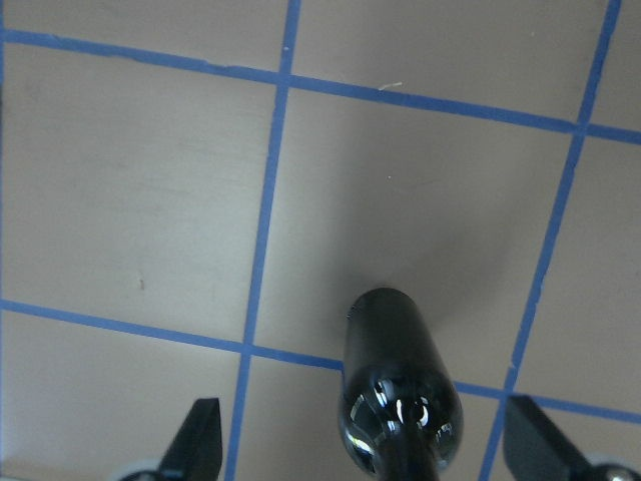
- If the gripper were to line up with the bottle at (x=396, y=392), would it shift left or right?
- Right
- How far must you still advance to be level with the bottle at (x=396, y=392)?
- 93 millimetres
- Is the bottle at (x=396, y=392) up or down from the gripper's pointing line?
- Down
